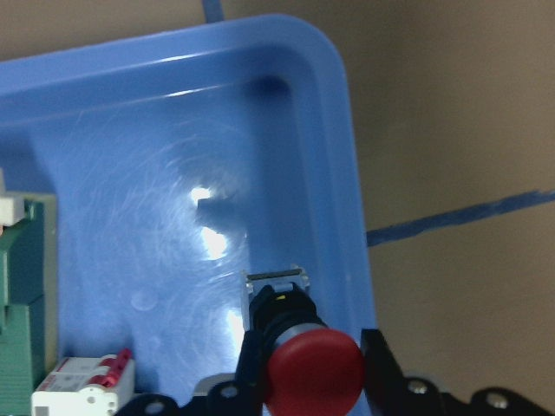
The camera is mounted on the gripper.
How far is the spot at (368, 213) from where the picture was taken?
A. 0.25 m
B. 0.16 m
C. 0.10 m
A. 0.25 m
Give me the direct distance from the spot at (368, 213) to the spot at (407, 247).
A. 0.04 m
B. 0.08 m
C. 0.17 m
A. 0.04 m
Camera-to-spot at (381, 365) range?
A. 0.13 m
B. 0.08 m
A. 0.13 m
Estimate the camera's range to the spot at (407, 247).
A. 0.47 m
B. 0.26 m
B. 0.26 m
